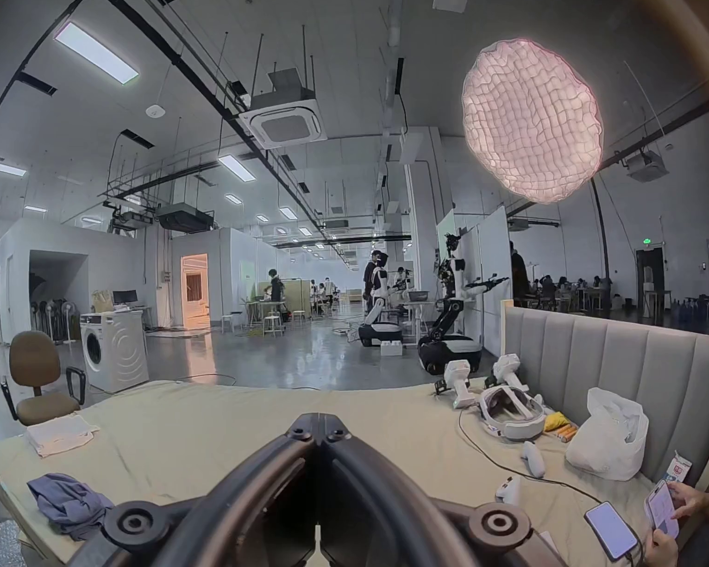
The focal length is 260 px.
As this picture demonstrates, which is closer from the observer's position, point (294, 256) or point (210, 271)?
point (210, 271)

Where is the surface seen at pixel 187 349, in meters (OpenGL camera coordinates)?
(-3.114, -1.213, -4.138)

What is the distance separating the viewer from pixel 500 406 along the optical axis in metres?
0.826

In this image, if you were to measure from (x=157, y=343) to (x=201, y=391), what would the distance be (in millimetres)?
4963

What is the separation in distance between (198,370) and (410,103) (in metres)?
6.677

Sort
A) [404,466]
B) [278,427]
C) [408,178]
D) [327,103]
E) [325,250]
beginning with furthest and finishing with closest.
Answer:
[325,250] → [408,178] → [327,103] → [278,427] → [404,466]

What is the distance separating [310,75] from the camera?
4.101 meters

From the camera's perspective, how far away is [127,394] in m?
0.915

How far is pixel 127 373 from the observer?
1.945m

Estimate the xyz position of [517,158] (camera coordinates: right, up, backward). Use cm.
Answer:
(87.4, 66.6, -113.8)

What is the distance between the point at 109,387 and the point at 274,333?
12.919 ft

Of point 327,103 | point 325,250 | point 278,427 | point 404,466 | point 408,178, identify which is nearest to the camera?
point 404,466

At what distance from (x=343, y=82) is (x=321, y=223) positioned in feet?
14.343

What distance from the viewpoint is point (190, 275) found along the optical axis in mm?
6830

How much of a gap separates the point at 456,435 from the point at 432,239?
5.742 meters

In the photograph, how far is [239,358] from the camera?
3.611m

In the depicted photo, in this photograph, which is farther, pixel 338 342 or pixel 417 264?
pixel 417 264

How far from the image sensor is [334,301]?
733.8 centimetres

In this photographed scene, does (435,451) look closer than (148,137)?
Yes

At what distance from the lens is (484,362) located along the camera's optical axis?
112.80 inches

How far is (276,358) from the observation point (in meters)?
3.703

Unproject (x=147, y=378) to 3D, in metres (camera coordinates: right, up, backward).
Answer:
(-2.321, -1.061, -2.213)

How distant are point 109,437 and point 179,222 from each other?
282.99 inches
